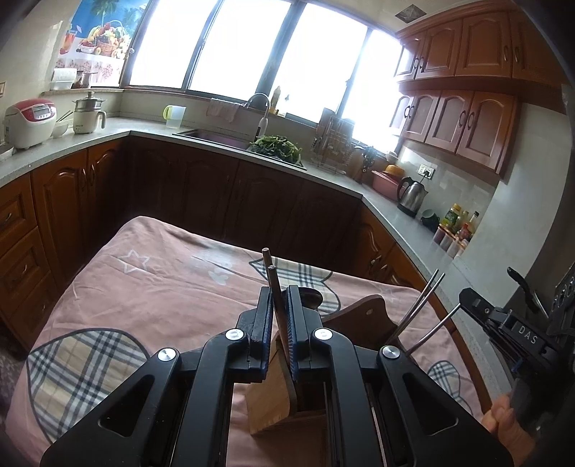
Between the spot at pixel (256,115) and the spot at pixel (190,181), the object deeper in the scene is the spot at pixel (256,115).
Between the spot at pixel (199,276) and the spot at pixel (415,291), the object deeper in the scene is the spot at pixel (415,291).
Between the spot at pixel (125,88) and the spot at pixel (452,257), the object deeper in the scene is the spot at pixel (125,88).
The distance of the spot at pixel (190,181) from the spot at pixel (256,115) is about 71.8 centimetres.
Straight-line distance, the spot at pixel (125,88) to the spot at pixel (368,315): 231.2 centimetres.
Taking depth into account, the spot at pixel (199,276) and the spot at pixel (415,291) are 56.9 centimetres apart.
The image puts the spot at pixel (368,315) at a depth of 16.8 centimetres.
